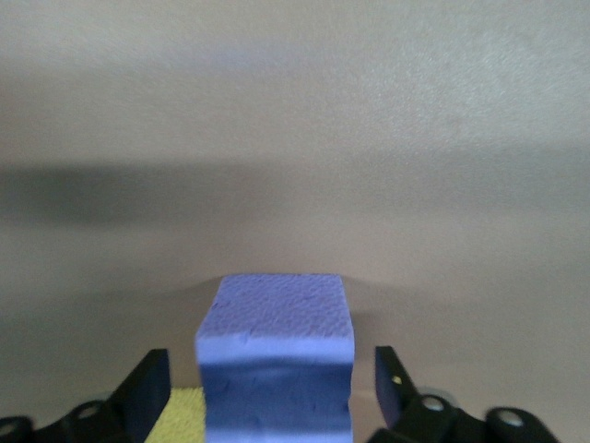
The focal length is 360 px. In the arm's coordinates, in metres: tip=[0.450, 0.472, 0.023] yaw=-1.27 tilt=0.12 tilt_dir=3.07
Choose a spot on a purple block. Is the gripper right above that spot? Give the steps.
Purple block: pixel (275, 337)
Going straight down, the gripper lands at: (273, 352)
Offset right in the picture ≈ 0.004 m
Offset up in the picture ≈ 0.027 m
Picture right, in the arm's axes = (cos(yaw), sin(yaw)) = (cos(-1.27), sin(-1.27)) = (0.296, -0.955)
Picture up, in the arm's axes = (-sin(yaw), cos(yaw)) = (0.955, 0.296)
Move = offset right × picture right + offset up × picture up = 0.004 × (0.296, -0.955) + 0.027 × (0.955, 0.296) = (0.027, 0.004) m
Target = tip + move = (0.450, 0.472) + (0.027, 0.004) = (0.477, 0.476) m
Length of the move = √(0.027² + 0.004²) = 0.027 m
Lined up (within 0.02 m)? 0.027 ≥ 0.02, so no
